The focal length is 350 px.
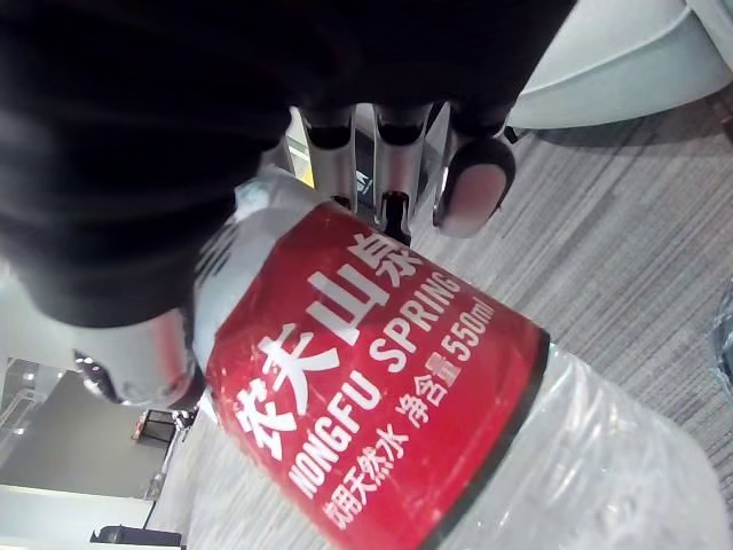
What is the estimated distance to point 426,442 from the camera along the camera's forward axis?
65mm

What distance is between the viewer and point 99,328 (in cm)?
6.1

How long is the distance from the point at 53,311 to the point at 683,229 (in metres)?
0.795

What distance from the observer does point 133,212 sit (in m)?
0.048

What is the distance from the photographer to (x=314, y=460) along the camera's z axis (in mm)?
69

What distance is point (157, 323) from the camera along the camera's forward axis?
6.7 cm

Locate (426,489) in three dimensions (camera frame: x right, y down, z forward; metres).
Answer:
(0.013, 0.037, 0.063)

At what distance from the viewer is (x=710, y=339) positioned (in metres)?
0.492

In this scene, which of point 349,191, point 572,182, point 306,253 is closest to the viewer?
point 306,253

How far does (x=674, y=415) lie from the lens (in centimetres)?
49.9

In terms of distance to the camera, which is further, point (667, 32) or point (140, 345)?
point (667, 32)

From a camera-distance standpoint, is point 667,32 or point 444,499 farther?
point 667,32

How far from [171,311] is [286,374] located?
26 millimetres

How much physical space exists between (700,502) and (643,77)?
0.551 metres

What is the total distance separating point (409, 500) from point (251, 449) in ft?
0.119

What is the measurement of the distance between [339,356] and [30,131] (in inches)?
2.26

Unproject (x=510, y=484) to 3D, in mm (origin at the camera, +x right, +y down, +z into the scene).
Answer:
(28, 36, 64)

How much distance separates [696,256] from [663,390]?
219 millimetres

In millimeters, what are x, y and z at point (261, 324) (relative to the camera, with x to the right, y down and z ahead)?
(-21, 9, 79)

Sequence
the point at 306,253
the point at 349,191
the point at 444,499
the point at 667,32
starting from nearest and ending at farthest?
the point at 444,499, the point at 306,253, the point at 349,191, the point at 667,32

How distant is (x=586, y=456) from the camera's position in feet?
0.219

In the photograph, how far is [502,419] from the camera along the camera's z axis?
0.219ft

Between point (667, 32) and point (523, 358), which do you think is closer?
point (523, 358)
